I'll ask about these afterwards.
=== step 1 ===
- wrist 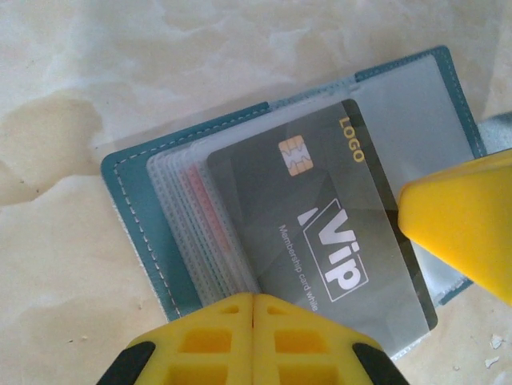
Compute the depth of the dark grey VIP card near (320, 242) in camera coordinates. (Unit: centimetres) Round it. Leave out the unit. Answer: 10
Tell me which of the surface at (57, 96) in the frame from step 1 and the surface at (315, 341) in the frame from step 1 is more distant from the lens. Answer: surface at (57, 96) in the frame from step 1
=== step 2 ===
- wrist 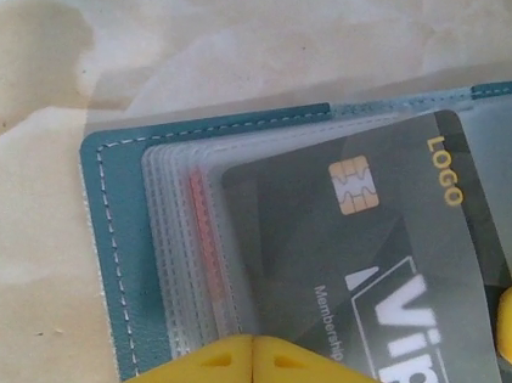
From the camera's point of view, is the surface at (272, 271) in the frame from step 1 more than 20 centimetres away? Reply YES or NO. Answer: NO
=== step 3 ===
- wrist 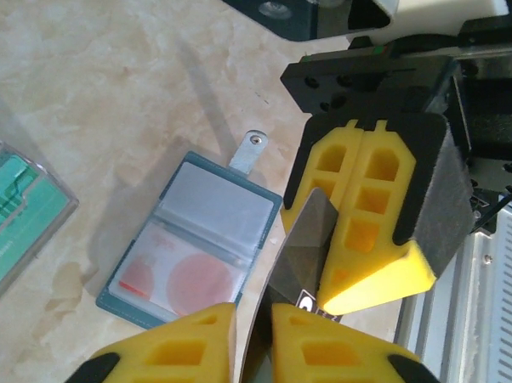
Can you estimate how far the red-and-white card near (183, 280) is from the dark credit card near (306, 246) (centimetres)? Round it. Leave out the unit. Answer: 19
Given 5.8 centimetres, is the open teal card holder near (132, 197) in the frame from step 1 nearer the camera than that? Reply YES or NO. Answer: NO
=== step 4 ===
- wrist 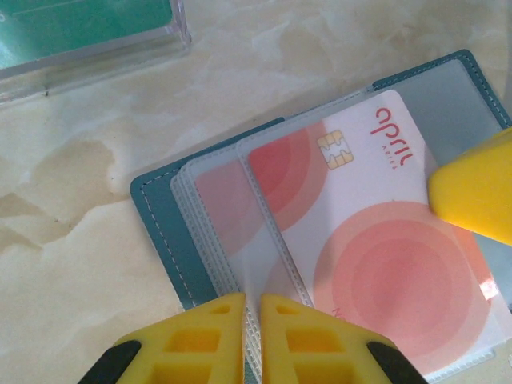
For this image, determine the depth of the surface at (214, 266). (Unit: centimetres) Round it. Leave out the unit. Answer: 10
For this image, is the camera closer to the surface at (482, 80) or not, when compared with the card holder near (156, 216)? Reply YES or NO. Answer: NO
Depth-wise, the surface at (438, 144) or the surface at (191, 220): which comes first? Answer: surface at (191, 220)
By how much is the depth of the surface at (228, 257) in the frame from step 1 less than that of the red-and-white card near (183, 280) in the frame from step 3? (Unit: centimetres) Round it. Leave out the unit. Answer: 18
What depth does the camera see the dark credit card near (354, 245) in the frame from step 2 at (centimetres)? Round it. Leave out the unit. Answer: 10
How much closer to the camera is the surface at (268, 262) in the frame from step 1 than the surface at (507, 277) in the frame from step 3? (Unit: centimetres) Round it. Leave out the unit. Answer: 29
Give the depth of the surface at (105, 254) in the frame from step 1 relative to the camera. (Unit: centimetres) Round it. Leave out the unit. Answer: 9
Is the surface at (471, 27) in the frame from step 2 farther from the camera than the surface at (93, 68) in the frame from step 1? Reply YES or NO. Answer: YES
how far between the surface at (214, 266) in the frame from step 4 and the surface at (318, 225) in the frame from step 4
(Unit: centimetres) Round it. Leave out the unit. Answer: 3
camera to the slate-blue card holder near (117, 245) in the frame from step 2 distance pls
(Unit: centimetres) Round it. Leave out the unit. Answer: 10
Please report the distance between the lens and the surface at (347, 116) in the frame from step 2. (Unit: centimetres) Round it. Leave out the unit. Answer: 11
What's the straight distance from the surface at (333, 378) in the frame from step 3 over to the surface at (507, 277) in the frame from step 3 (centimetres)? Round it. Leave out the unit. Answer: 43
